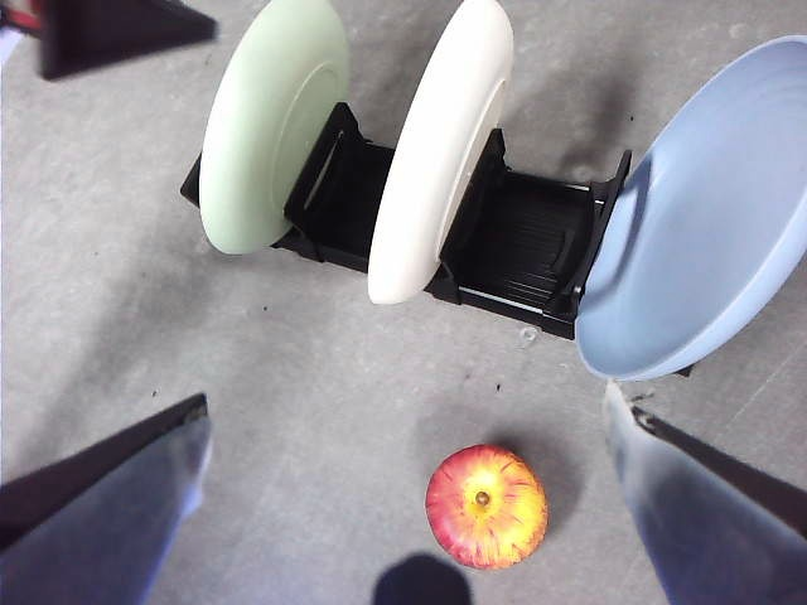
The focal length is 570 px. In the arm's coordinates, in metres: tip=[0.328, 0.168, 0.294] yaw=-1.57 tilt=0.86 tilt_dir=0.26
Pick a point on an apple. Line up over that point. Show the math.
Apple: at (488, 508)
Going straight down, the gripper lands at: (515, 507)
Gap right in the image ≈ -0.016 m
Gap up in the image ≈ 0.000 m
Image right, in the arm's axes = (cos(yaw), sin(yaw)) = (cos(-1.57), sin(-1.57)) = (0.001, -1.000)
Image up, in the arm's axes = (-sin(yaw), cos(yaw)) = (1.000, 0.001)
Move = gap right · image right + gap up · image up = -0.016 · (0.001, -1.000) + 0.000 · (1.000, 0.001) = (0.000, 0.016) m
New position = tip + move = (0.328, 0.168) + (0.000, 0.016) = (0.328, 0.184) m
Length of the move = √(0.000² + 0.016²) = 0.016 m
Lined up already (within 0.02 m)? 0.016 < 0.02, so yes
